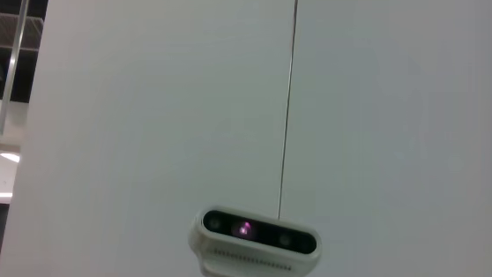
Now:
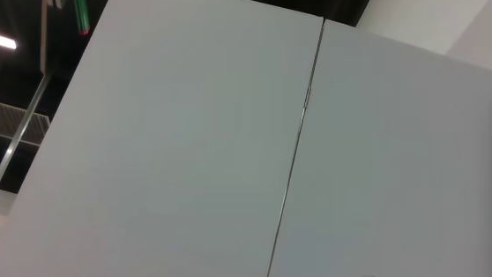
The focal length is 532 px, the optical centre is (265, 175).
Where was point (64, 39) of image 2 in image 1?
out of view
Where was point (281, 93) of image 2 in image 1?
out of view
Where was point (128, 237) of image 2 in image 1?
[142, 133]
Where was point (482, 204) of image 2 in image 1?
out of view
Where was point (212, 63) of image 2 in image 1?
out of view
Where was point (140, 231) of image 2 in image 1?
[153, 126]
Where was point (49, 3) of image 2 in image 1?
out of view
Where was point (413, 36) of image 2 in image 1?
out of view
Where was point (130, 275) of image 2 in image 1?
[152, 169]
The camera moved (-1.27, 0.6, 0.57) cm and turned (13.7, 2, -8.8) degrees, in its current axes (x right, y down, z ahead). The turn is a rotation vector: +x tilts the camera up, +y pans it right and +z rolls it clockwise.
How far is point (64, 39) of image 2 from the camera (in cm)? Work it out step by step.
Match in image 1: out of view, so can't triangulate
Estimated depth ≈ 391.8 cm
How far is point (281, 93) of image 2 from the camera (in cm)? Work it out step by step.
Match in image 1: out of view, so can't triangulate
Estimated depth ≈ 86.6 cm
